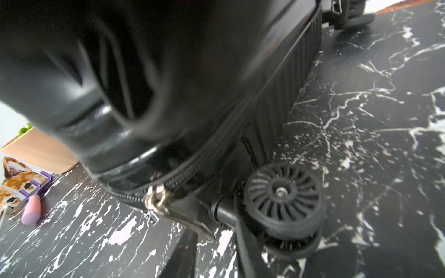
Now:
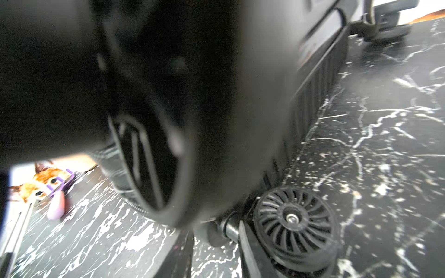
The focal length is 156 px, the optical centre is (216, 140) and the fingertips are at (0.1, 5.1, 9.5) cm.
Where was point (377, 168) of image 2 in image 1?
[342, 145]
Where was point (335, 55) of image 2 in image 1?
[309, 41]
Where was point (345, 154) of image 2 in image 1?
[316, 135]
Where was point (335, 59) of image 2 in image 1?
[310, 45]
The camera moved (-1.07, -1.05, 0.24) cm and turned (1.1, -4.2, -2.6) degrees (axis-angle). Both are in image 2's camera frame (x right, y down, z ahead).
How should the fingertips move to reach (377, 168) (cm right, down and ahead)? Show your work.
Match in image 1: (342, 145)
Lens distortion: small
Without the rotation = (342, 145) rotated by (-1.1, 4.2, 2.6) degrees = (362, 155)
Shift in x = 362 - 377 = -15 px
Pixels from centre = 362 - 216 = 146 px
Depth = (focal length * move right - pixels from centre * move ahead) / shift = (156 * (-1.07) - 146 * 0.24) / (-15) = (-166.92 - 35.04) / (-15) = -201.96 / (-15) = 13.5 cm
Right of the camera ≈ 14.0 cm
Down from the camera ≈ 2.2 cm
From the fingertips = (right, down, depth) - fingertips = (14.0, 2.2, 13.5) - (0.1, 5.1, 9.5) = (13.9, -2.9, 4.0) cm
Between the fingers? no
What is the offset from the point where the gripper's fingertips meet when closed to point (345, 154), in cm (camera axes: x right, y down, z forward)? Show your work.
Match in image 1: (316, 135)
Lens distortion: small
Without the rotation = (316, 135) rotated by (-1.1, 4.2, 2.6) degrees = (333, 143)
Shift in x = 333 - 345 = -12 px
Pixels from centre = 333 - 216 = 117 px
Depth = (focal length * move right - pixels from centre * move ahead) / shift = (156 * (-1.07) - 117 * 0.24) / (-12) = (-166.92 - 28.08) / (-12) = -195 / (-12) = 16.2 cm
Right of the camera ≈ 13.5 cm
Down from the camera ≈ 1.3 cm
From the fingertips = (right, down, depth) - fingertips = (13.5, 1.3, 16.2) - (0.1, 5.1, 9.5) = (13.4, -3.8, 6.7) cm
Between the fingers? no
